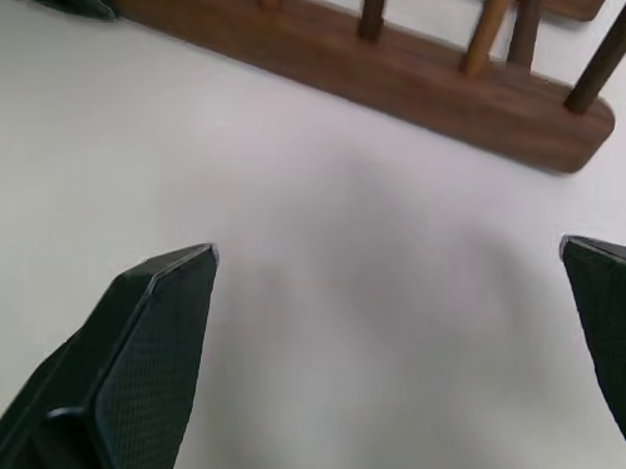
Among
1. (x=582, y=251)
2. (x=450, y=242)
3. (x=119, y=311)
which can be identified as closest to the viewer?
(x=119, y=311)

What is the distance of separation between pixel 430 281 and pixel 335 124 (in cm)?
6.9

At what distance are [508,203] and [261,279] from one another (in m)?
0.088

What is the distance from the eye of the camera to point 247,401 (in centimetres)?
12.3

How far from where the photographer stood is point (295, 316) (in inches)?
5.39

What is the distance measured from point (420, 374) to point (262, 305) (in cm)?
4.6

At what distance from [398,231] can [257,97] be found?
2.91 inches

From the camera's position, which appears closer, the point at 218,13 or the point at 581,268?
the point at 581,268

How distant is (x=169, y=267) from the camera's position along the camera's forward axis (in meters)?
0.080

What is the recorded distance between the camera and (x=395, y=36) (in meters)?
0.170

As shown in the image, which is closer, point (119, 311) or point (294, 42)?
point (119, 311)

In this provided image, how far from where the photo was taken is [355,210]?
6.20 inches

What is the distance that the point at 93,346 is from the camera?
6.4cm

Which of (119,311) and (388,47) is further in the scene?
(388,47)

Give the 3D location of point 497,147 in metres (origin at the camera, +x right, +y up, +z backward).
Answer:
(0.065, 0.031, -0.171)

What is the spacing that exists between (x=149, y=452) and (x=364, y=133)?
0.133 metres

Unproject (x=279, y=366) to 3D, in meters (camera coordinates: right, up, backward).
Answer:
(-0.009, -0.034, -0.129)

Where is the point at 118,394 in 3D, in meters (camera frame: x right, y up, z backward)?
(-0.024, -0.020, -0.063)

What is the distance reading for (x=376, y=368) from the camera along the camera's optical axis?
0.131 metres

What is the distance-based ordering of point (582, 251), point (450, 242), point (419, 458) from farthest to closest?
point (450, 242) → point (419, 458) → point (582, 251)

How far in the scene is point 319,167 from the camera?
166mm

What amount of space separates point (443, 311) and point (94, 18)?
0.172m

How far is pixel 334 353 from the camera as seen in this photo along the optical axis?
0.435 feet
